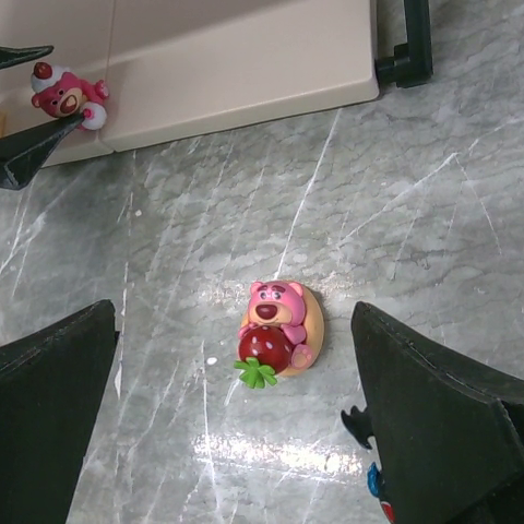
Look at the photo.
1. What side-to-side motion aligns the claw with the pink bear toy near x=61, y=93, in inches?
Left by 5.7 inches
